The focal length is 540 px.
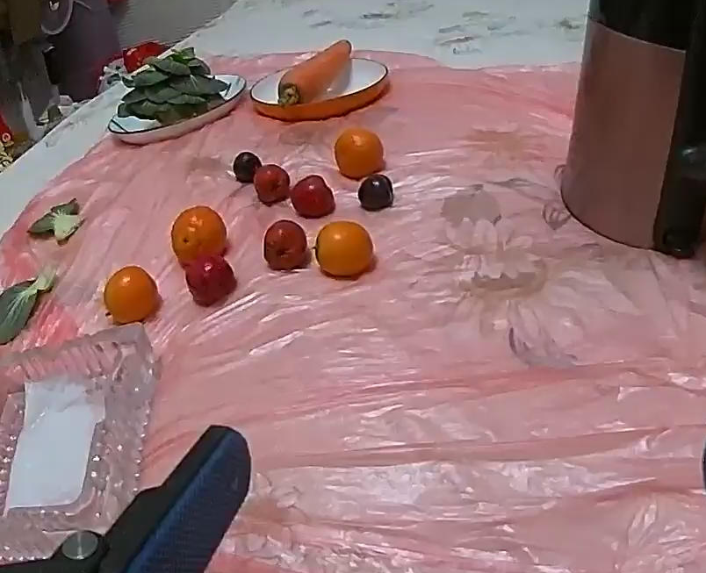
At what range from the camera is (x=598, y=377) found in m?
0.251

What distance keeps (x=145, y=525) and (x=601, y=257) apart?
13.19 inches

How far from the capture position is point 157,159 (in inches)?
20.88

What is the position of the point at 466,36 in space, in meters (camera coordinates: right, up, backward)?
(0.162, 0.389, -0.763)

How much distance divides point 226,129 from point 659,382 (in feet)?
1.626

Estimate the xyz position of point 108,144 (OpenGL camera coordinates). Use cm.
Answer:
(-32.2, 17.4, -62.9)

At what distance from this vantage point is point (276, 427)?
10.23 inches

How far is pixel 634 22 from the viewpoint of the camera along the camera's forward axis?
0.914 ft

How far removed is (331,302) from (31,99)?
2.031 meters

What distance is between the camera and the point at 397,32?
0.824 m

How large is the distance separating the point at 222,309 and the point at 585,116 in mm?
293

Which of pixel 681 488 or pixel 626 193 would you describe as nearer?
pixel 681 488

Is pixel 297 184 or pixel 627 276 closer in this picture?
pixel 627 276

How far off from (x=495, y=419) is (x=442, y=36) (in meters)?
0.705

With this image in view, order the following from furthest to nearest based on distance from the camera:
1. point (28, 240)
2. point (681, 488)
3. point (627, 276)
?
point (28, 240) → point (627, 276) → point (681, 488)

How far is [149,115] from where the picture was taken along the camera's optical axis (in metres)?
0.614

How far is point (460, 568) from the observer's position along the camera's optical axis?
7.38 inches

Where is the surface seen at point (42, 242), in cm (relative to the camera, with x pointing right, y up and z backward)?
(-30.2, 3.8, -45.7)

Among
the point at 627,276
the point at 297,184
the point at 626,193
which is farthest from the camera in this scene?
the point at 297,184

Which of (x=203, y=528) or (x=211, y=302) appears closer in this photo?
(x=203, y=528)

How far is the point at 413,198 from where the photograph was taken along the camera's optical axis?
1.370 ft

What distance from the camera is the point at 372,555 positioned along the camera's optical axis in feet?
0.648

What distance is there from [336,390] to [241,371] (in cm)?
6.1
